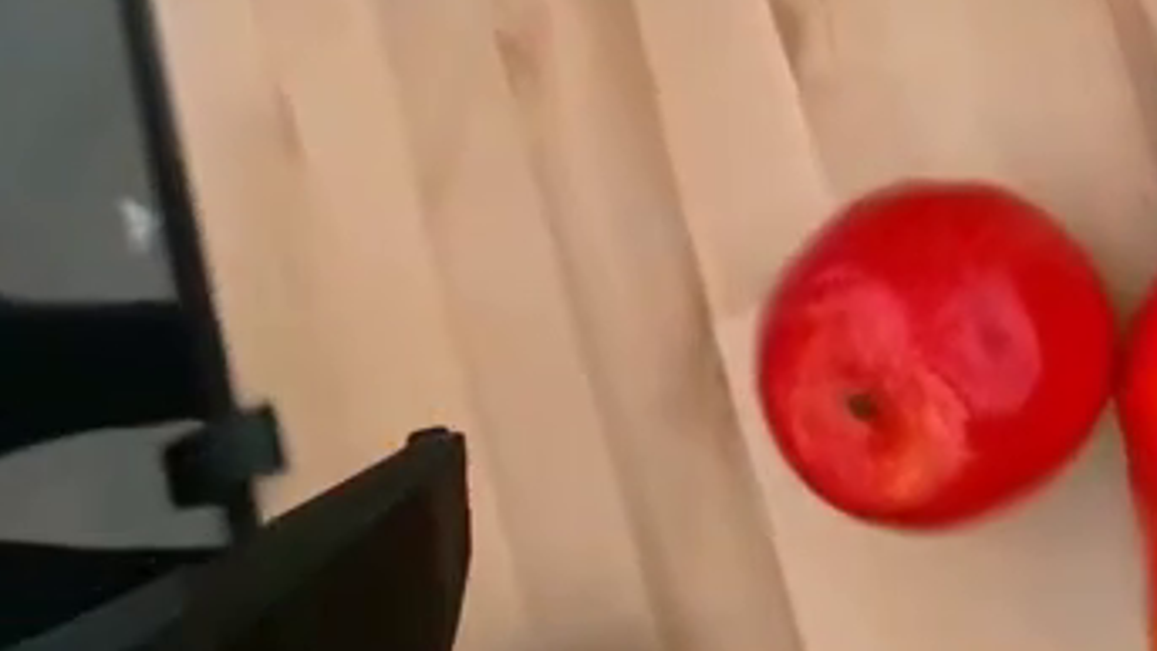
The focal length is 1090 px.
If one sentence says the red apple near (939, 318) is not left of centre and another says the red apple is not right of centre, which sentence is correct, the first or the second?
the first
For someone being photographed and looking back at this camera, is the red apple on their left or right?
left
